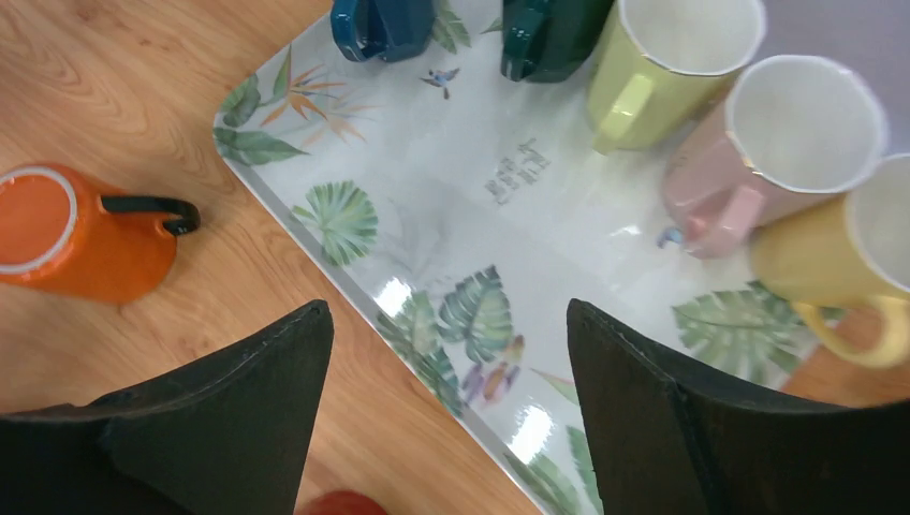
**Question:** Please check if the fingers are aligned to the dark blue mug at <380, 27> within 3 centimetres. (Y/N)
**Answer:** N

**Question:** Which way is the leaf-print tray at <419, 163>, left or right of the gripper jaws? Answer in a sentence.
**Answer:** With the gripper as reference, the leaf-print tray at <419, 163> sits to the left.

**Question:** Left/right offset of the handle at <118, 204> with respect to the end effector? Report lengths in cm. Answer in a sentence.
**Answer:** The TCP must translate sideways to align with the handle at <118, 204>, by 21.4 centimetres left.

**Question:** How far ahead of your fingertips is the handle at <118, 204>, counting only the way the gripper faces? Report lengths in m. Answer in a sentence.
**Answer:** In the gripper's forward direction, the gap from the tips to the handle at <118, 204> measures 0.136 metres.

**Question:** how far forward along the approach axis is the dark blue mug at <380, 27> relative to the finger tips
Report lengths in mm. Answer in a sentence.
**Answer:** The approach depth from the fingertips to the dark blue mug at <380, 27> is about 265 millimetres.

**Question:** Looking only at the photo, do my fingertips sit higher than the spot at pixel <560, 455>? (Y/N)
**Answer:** Y.

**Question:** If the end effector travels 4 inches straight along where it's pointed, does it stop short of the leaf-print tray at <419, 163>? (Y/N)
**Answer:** Y

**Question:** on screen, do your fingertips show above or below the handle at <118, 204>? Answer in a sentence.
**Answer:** The fingertips appear below the handle at <118, 204> in the photo.

